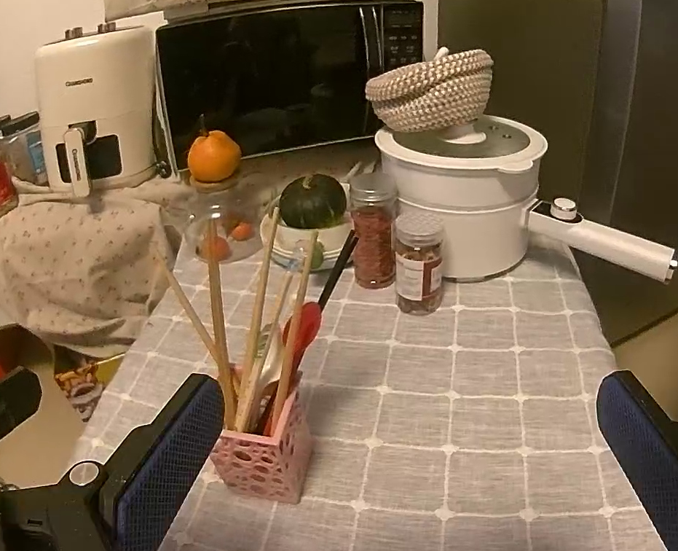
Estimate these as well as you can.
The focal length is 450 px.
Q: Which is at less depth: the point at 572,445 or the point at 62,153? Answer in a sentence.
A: The point at 572,445 is the nearer one.
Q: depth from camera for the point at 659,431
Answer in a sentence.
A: The point at 659,431 sits about 71 mm away.
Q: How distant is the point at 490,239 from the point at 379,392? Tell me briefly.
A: About 243 mm apart.
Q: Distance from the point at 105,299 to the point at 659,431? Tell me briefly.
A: Close to 854 mm.
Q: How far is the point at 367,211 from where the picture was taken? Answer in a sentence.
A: That's 545 mm.
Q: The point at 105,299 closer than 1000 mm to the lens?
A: Yes.
